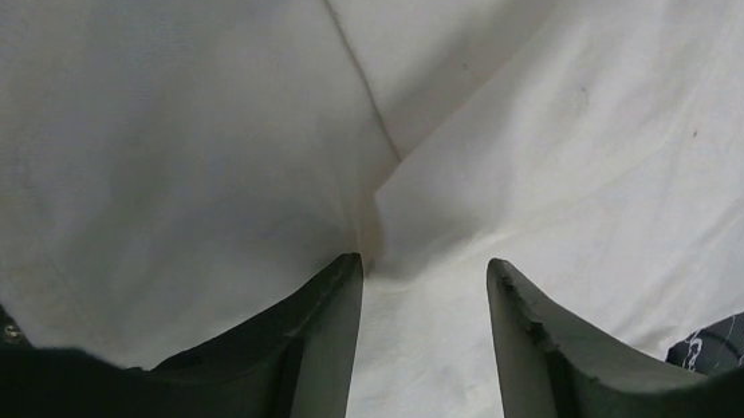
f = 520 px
Taken left-right from the claw, the cream cloth at x=536, y=77 is located 32 millimeters to the right.
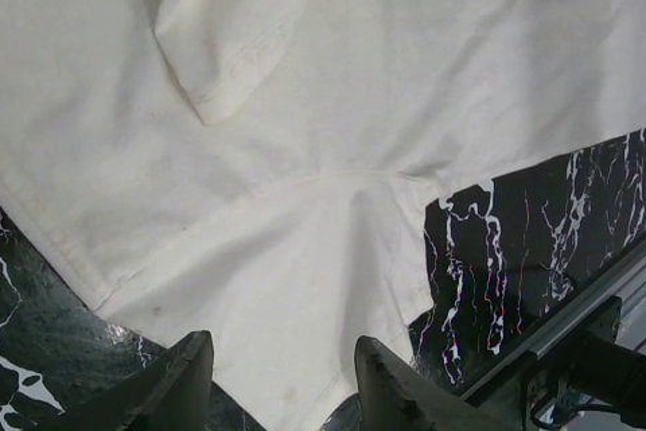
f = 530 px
Taken left-right from the claw, the cream cloth at x=261, y=220 is located 14 millimeters to the left.
